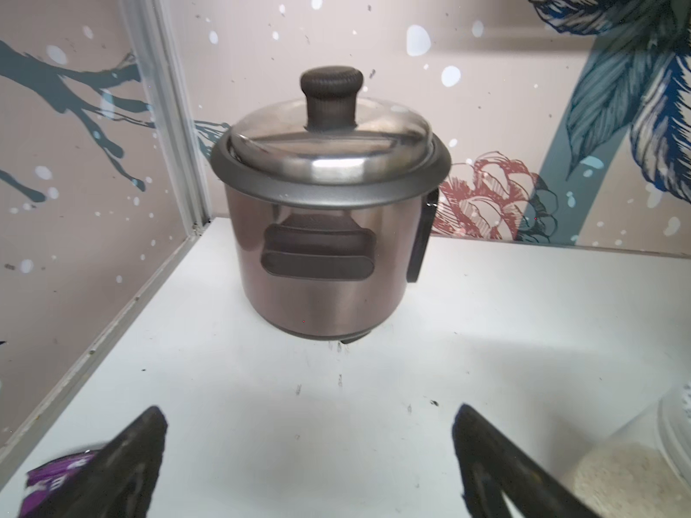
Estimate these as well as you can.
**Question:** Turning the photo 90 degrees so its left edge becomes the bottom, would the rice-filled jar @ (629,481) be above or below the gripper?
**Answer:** Above.

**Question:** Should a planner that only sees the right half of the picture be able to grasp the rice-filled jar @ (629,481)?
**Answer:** Yes.

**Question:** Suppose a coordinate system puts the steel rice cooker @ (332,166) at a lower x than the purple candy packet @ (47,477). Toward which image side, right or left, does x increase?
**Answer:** Left.

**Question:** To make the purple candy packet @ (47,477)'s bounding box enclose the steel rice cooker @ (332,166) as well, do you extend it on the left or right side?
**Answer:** Right.

